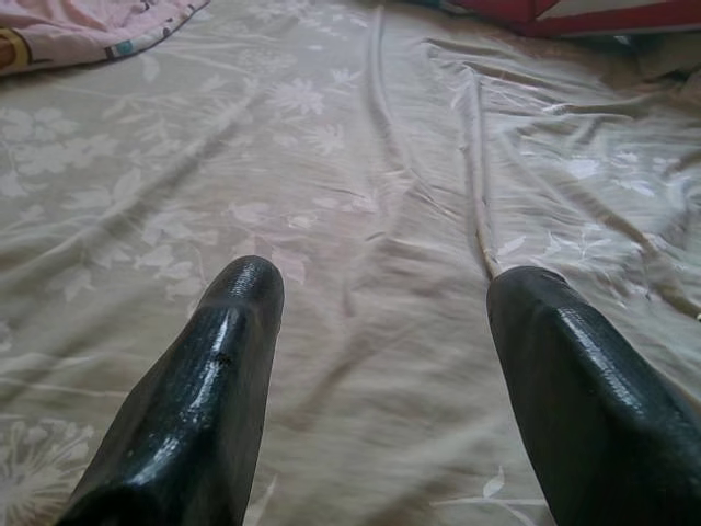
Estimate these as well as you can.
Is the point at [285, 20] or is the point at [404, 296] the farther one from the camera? Between the point at [285, 20] and the point at [404, 296], the one lying at greater depth is the point at [285, 20].
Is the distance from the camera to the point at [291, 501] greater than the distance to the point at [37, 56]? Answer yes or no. no
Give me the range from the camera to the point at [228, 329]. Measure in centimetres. The point at [228, 329] is at a depth of 6.9 cm.
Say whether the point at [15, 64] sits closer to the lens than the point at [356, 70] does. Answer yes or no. yes
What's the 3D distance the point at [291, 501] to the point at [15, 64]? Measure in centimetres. Between the point at [291, 501] and the point at [15, 64], the distance is 58.5 cm.
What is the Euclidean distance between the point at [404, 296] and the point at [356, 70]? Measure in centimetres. The Euclidean distance from the point at [404, 296] to the point at [356, 70] measures 44.5 cm.
